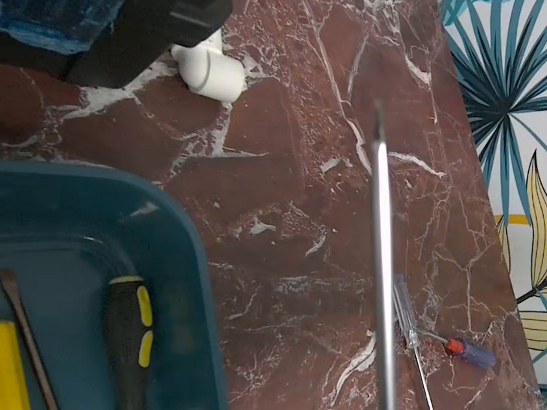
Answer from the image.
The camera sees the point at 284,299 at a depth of 375 mm.
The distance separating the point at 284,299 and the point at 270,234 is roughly 53 mm.
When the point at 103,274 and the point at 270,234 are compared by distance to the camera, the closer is the point at 103,274.
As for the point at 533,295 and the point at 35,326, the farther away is the point at 533,295.
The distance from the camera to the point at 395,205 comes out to 499 mm.
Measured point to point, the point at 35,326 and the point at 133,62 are 151 mm apart.
